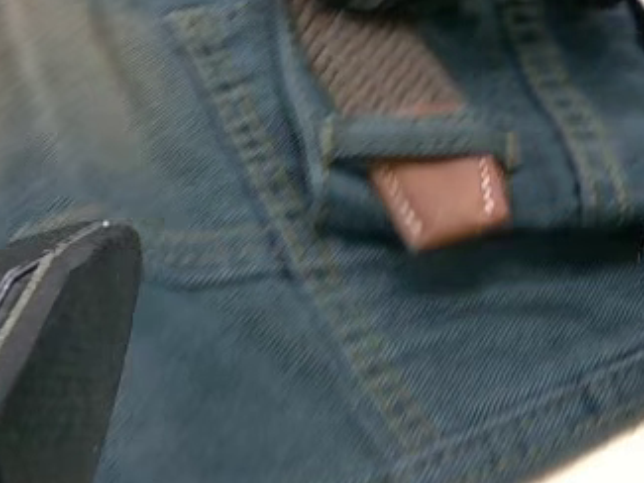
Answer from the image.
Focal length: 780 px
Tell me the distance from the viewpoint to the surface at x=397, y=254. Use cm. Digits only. 18.9
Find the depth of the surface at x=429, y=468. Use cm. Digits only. 16.5
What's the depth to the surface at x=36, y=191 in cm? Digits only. 19.1
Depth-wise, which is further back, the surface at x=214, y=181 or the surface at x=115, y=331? surface at x=214, y=181
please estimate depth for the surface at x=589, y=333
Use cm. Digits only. 19.0
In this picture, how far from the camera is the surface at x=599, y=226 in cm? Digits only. 19.4
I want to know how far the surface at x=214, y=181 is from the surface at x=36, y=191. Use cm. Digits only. 4.3
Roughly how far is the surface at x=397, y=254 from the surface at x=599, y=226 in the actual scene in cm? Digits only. 5.3
